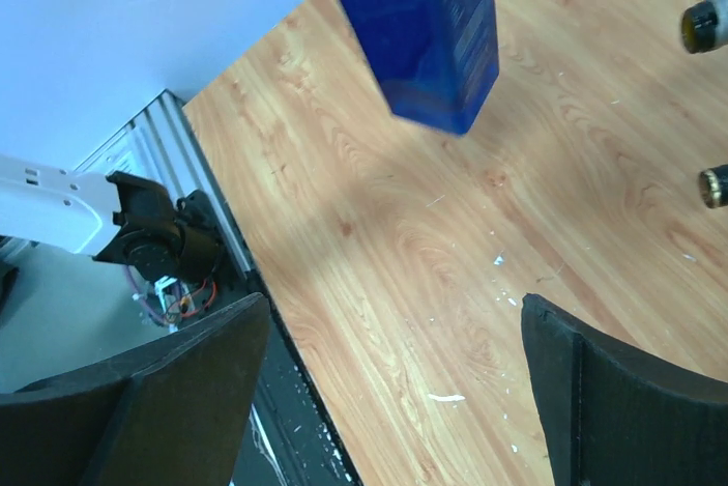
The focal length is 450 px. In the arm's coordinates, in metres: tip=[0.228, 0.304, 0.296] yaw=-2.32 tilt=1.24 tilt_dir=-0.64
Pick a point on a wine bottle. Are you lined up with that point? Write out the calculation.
Wine bottle: pixel (722, 21)
Spot straight below the gripper: (504, 371)
Error right in the picture ~ 0.160 m
Error up in the picture ~ 0.176 m
Picture right, in the arm's axes = (cos(yaw), sin(yaw)) = (cos(-2.32), sin(-2.32)) = (-0.681, -0.732)
Picture up, in the arm's axes = (-sin(yaw), cos(yaw)) = (0.732, -0.681)
Move = error right * picture right + error up * picture up = 0.160 * (-0.681, -0.732) + 0.176 * (0.732, -0.681) = (0.020, -0.237) m
Goal = tip + move = (0.228, 0.304) + (0.020, -0.237) = (0.248, 0.067) m
Distance to move = sqrt(0.020**2 + (-0.237)**2) = 0.238 m
Lined up (within 0.02 m)? 0.238 >= 0.02, so no
